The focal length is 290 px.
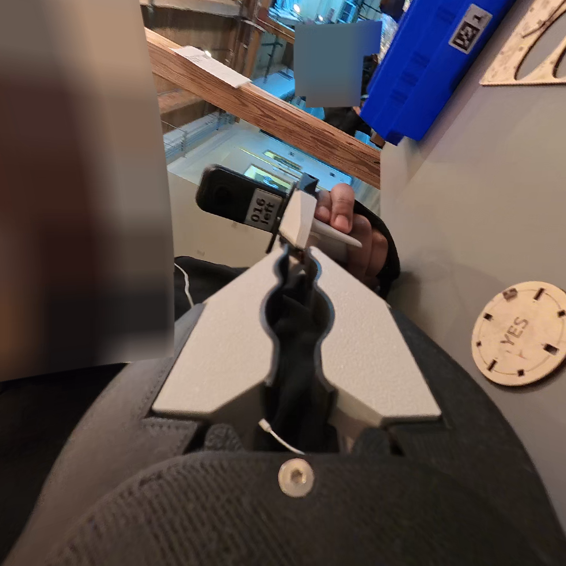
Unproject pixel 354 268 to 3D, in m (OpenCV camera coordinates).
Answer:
(0.063, -0.014, 0.254)

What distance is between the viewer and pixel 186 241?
4.174m

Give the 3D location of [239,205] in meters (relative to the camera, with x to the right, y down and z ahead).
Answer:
(-0.041, -0.077, 0.288)

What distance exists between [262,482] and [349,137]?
210.7cm

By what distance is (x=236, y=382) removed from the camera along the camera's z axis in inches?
2.82

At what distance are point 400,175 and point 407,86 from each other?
0.395 ft

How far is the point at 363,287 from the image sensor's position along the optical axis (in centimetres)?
10.2

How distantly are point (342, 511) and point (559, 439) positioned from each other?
0.363ft

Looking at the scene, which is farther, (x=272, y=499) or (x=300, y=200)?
(x=300, y=200)

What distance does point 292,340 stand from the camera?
0.355m

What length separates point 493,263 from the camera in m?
0.175

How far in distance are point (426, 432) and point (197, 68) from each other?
220.6 centimetres

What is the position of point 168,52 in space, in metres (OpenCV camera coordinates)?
(-0.669, -1.363, 1.734)

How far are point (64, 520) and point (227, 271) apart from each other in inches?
14.85

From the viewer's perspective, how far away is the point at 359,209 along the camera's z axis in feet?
0.849

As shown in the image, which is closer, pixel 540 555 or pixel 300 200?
pixel 540 555

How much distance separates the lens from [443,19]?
0.333 meters

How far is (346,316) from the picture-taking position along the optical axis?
0.294ft

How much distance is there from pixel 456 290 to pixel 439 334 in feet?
0.109

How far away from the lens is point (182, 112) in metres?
4.856
